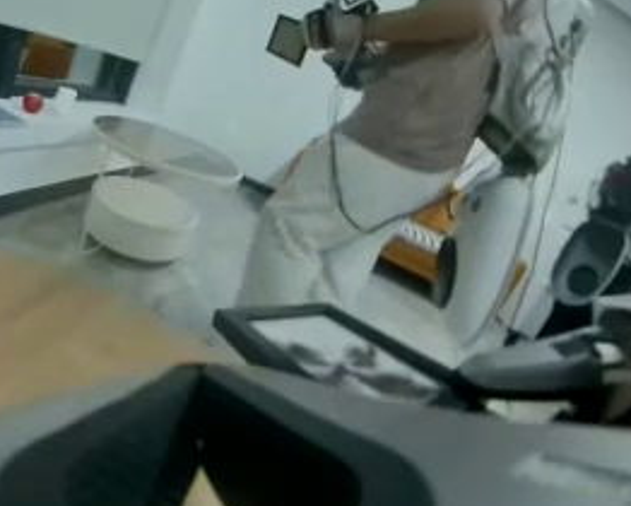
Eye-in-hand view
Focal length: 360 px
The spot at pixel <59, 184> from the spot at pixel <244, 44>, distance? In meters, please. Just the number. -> 2.03
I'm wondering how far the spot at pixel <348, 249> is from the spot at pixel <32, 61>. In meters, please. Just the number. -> 1.57
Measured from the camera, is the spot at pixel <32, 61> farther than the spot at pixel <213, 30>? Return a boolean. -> False
